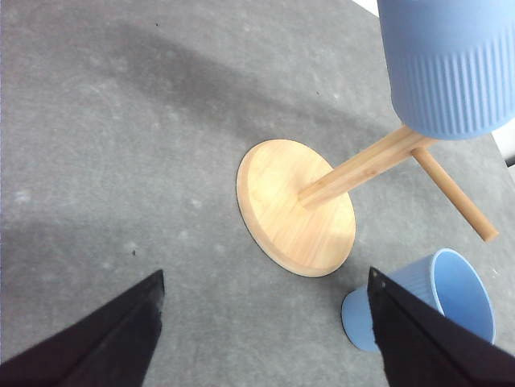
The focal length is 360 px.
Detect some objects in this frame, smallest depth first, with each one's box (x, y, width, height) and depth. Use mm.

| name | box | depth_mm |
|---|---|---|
| blue plastic cup | [377, 0, 138, 139] | 182 |
| blue plastic cup | [341, 248, 155, 104] | 340 |
| wooden mug holder | [237, 126, 262, 151] | 371 |

